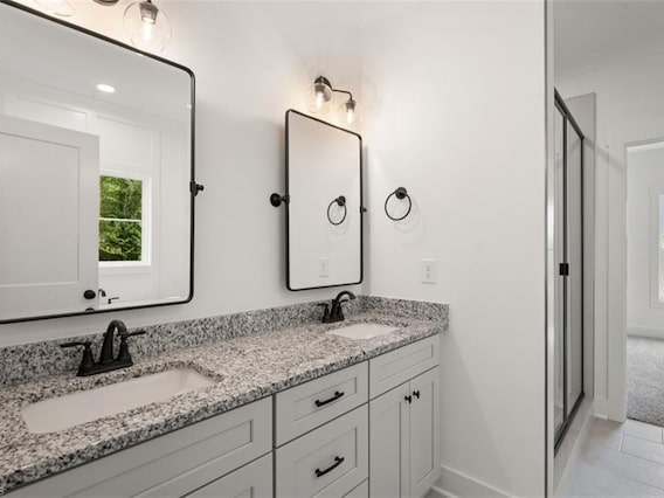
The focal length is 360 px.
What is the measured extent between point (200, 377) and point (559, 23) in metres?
3.04

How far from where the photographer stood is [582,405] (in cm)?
269

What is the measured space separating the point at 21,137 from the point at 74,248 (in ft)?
1.15

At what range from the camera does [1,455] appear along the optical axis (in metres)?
0.68

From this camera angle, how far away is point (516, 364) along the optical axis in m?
1.67

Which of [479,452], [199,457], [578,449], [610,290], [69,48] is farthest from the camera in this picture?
[610,290]

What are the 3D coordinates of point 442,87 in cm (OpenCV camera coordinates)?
(58, -85, 191)

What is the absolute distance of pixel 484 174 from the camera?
1.76 meters

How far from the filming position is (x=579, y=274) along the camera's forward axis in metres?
2.71

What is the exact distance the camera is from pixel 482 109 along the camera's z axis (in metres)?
1.77

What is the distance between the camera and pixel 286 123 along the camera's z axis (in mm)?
1798

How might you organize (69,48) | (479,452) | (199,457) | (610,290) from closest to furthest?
(199,457), (69,48), (479,452), (610,290)

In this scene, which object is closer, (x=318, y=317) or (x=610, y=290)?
(x=318, y=317)

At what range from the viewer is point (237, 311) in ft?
5.32

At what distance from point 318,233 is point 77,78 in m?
1.19

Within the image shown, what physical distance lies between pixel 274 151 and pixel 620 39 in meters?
2.69

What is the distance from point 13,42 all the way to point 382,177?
1.66 m

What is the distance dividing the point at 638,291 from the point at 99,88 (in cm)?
659

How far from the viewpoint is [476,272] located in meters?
1.79

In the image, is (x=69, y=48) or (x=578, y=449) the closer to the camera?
(x=69, y=48)

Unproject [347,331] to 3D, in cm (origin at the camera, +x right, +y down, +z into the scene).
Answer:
(8, 43, 191)

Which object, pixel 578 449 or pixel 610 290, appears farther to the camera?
pixel 610 290

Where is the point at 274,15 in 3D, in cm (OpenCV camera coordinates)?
(-29, -116, 181)
